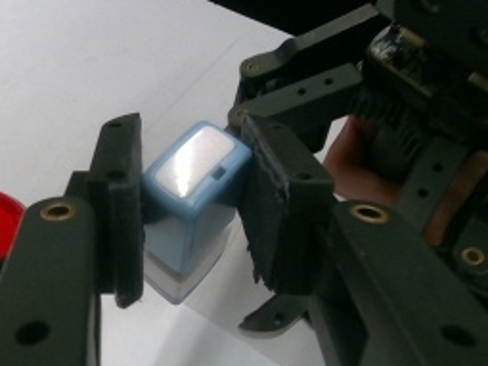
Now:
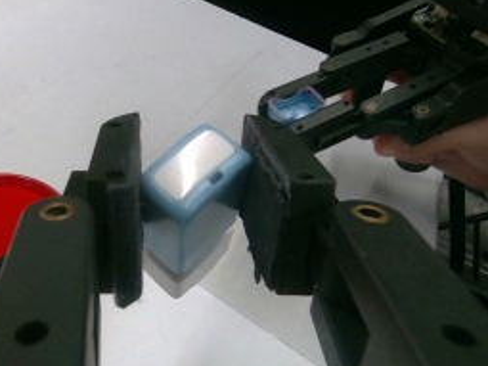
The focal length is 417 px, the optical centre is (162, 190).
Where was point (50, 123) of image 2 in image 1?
[14, 127]
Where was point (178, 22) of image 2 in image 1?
[151, 12]
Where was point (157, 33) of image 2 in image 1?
[129, 25]
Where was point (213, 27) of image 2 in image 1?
[187, 17]
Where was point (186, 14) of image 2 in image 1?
[159, 3]
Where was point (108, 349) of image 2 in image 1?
out of view
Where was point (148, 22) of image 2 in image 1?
[119, 13]
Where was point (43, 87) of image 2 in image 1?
[6, 88]
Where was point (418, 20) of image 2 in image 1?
moved
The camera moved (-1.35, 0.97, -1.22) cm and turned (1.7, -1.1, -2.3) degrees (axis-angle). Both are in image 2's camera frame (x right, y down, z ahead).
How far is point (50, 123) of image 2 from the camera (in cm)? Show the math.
In image 1: (14, 127)
Lens distortion: small
Without the rotation = (14, 127) rotated by (-1.7, 1.1, 2.3) degrees = (26, 134)
Disparity in x = 26 - 50 = -24 px
Pixels from centre = 26 - 162 = -136 px
Depth = (focal length * move right - pixels from centre * move ahead) / disparity = (417 * (-1.35) - (-136) * (-1.22)) / (-24) = (-562.95 - 165.92) / (-24) = -728.87 / (-24) = 30.4 cm
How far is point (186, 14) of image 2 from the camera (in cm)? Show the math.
In image 1: (159, 3)
Lens distortion: small
Without the rotation = (159, 3) rotated by (-1.7, 1.1, 2.3) degrees = (174, 18)
Disparity in x = 174 - 186 = -12 px
Pixels from centre = 174 - 162 = 12 px
Depth = (focal length * move right - pixels from centre * move ahead) / disparity = (417 * (-1.35) - 12 * (-1.22)) / (-12) = (-562.95 - (-14.64)) / (-12) = -548.31 / (-12) = 45.7 cm
